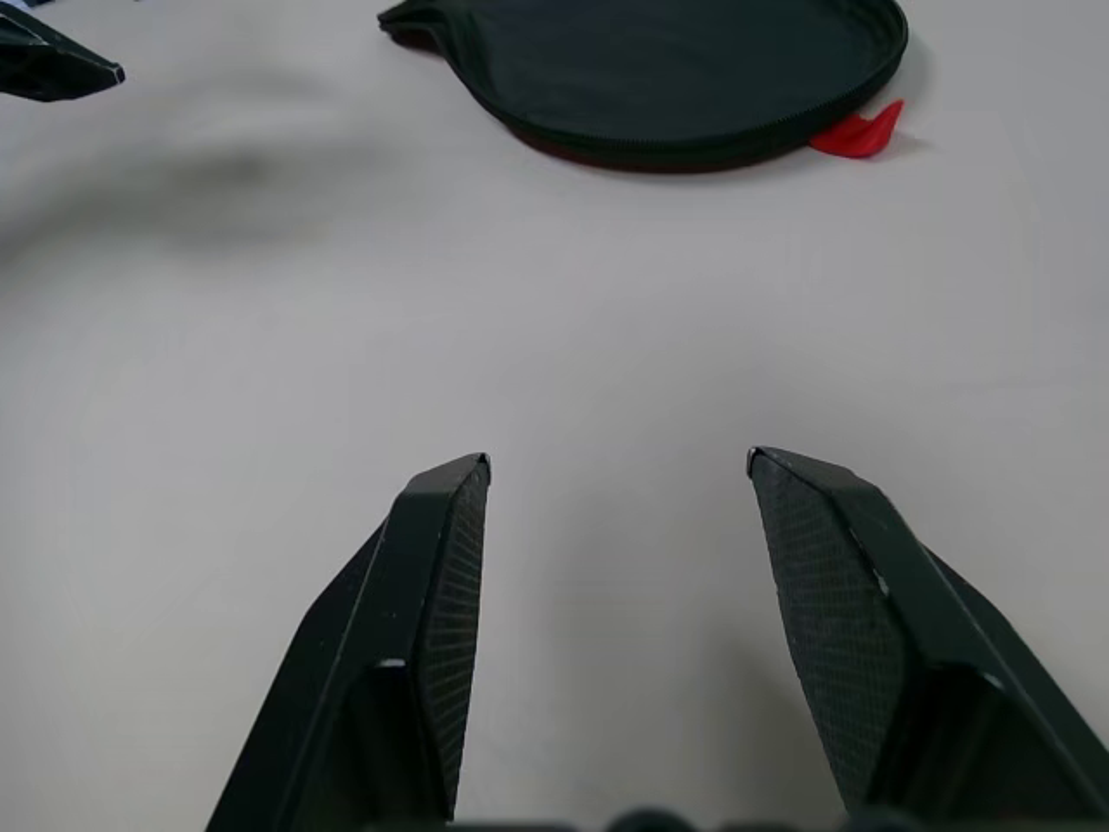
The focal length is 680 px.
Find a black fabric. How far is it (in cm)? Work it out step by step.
Position in the image: (648, 82)
Edge pixels: (463, 81), (886, 81)
Apparent span = 886 - 463 = 423 px
Real span ≈ 17.0 cm
Depth = focal length × real span / apparent span = 680 × 17.0 / 423 = 27.3 cm
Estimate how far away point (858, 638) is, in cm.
6.8
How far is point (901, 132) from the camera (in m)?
0.250
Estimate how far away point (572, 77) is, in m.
0.297
